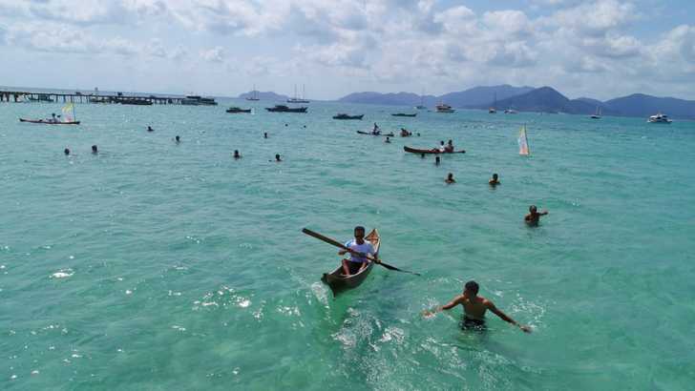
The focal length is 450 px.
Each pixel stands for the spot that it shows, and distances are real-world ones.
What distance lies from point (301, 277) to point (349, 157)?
29083 mm

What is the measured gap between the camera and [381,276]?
1492cm

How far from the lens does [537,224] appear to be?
20703mm

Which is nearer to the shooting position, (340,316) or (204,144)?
(340,316)

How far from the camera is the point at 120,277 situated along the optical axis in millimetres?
13750

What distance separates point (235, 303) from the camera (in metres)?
12.5

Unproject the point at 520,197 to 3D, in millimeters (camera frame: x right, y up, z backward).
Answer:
(10313, -142, -26828)

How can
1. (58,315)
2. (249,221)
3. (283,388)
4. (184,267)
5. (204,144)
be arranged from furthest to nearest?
1. (204,144)
2. (249,221)
3. (184,267)
4. (58,315)
5. (283,388)

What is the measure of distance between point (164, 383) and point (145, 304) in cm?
376

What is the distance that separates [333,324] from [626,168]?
4218 cm

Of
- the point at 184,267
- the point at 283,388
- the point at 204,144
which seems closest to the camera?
the point at 283,388

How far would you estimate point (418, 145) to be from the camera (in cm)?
5997

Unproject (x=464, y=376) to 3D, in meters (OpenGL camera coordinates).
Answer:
(2.48, -3.84, -9.56)

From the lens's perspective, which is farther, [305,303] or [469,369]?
[305,303]

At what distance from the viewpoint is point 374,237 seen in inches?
656

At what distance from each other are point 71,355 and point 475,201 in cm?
2080

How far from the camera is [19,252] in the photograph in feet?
50.5

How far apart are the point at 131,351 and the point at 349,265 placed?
6.41m

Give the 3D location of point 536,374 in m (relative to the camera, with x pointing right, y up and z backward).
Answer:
(4.09, -3.89, -9.79)

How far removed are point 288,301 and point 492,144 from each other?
56083 mm

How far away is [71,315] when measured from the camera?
11.5 metres

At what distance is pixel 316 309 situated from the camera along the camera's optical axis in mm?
12367

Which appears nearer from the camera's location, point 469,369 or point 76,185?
point 469,369
